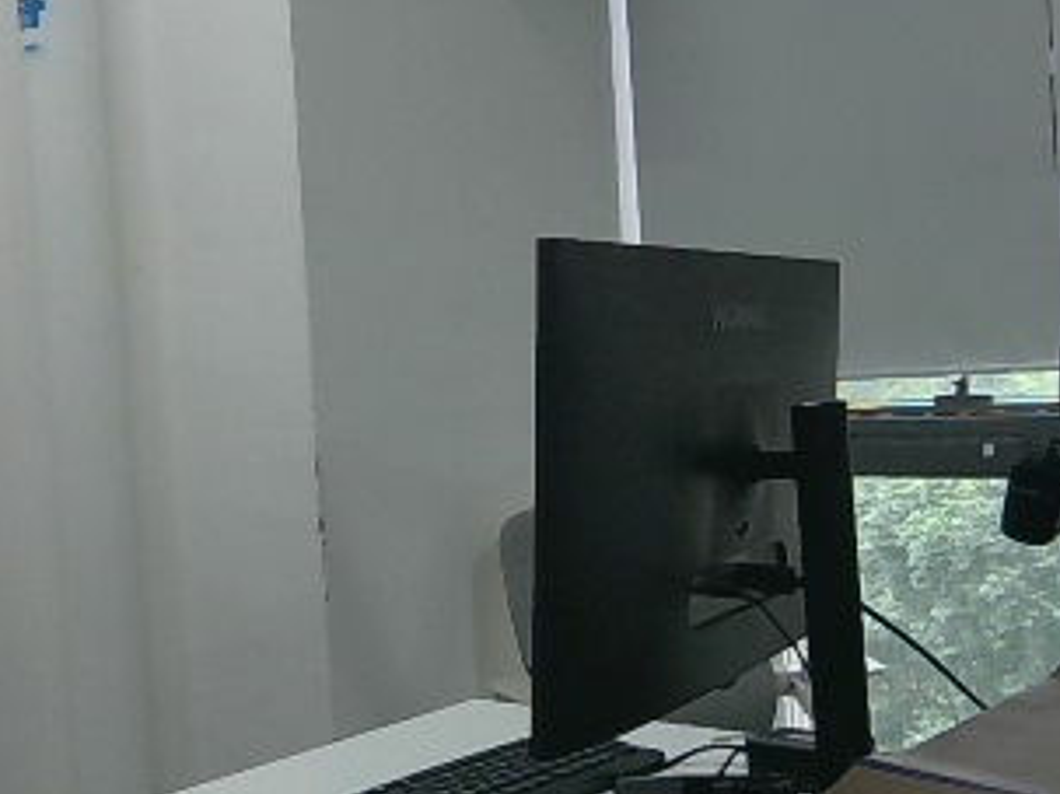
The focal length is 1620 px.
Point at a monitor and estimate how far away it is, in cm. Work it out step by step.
Location: (697, 494)
Endpoints: (699, 250), (699, 697)
Apparent span = 697 - 250 = 447 px
Actual span ~ 31.4 cm
Depth = focal length * actual span / apparent span = 1620 * 31.4 / 447 = 113.8 cm
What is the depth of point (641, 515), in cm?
105.5
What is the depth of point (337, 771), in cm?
151.1
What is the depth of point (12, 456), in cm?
257.3
